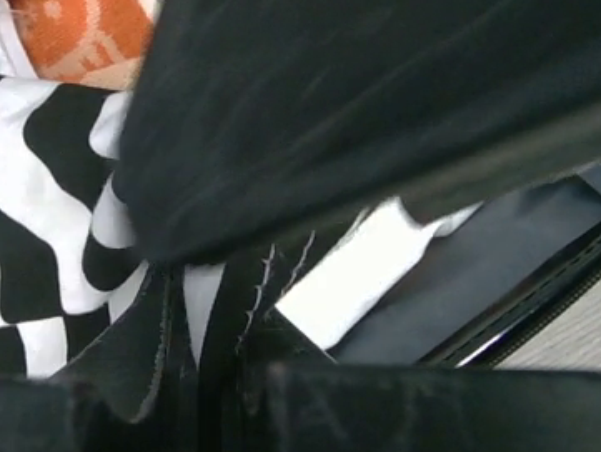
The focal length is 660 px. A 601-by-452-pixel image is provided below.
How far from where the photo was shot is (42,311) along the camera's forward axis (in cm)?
19.3

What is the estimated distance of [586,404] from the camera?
0.04 metres

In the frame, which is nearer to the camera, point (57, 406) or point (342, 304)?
point (57, 406)

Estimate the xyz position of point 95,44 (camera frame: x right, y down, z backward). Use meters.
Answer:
(-0.075, -0.067, -0.230)

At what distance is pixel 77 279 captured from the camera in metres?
0.19

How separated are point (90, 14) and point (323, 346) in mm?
151

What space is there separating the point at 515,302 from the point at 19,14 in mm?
199

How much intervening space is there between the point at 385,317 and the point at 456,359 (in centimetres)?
3.7

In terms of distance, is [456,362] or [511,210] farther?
[511,210]

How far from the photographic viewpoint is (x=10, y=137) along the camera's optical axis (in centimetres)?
19.9

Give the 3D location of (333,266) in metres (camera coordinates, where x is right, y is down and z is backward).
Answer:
(0.012, 0.015, -0.250)

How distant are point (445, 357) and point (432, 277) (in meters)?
0.04

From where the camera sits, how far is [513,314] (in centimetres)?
21.9

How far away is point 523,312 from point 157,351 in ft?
0.51

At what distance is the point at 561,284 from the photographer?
8.54 inches

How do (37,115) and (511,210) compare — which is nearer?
(37,115)

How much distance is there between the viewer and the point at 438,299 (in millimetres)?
242

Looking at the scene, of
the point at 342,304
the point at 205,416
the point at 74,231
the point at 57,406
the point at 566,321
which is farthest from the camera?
the point at 566,321

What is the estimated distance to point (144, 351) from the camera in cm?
8.8

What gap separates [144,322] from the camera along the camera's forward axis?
9.9 centimetres

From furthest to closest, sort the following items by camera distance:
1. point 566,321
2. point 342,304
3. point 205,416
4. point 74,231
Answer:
point 566,321 > point 342,304 > point 74,231 > point 205,416

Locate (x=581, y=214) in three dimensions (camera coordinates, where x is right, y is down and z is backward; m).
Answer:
(0.095, -0.004, -0.235)

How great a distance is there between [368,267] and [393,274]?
0.01 m
